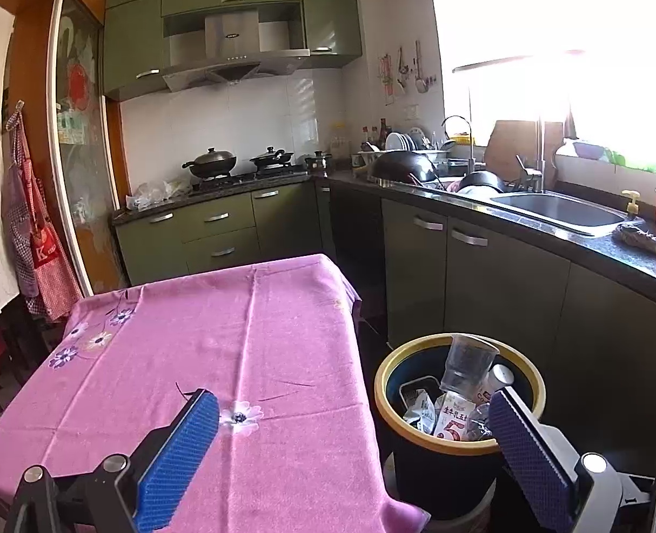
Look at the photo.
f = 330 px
How far into the scene is the surface at 92,396, counting from the camera? Use millimetres.

Approx. 362mm

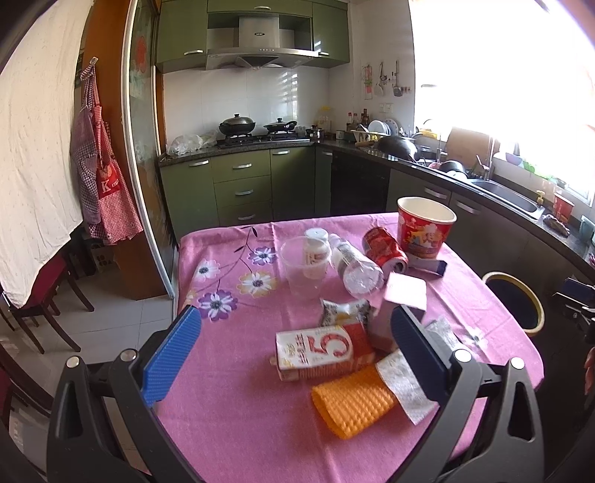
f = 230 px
How far into the scene is the surface at 373,308, counting from the camera? Use millimetres.

Approx. 303mm

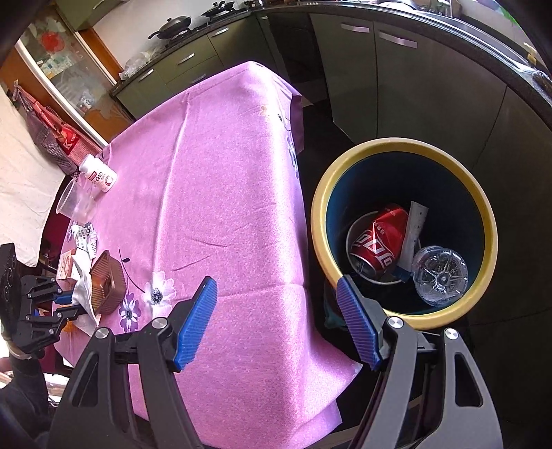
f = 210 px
How far into the scene is the surface at 356,189, counting from the camera? Use millimetres.

Approx. 278mm

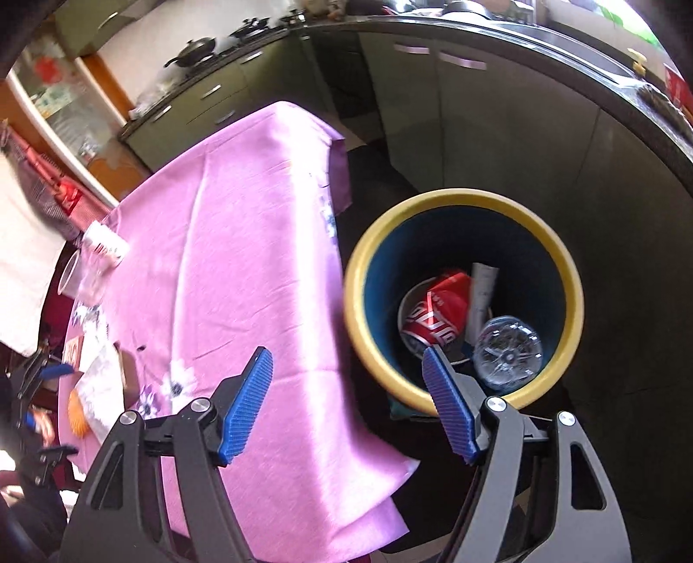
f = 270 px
How far into the scene is the surface at 156,140, counting from the camera? Use millimetres.

Approx. 1236mm

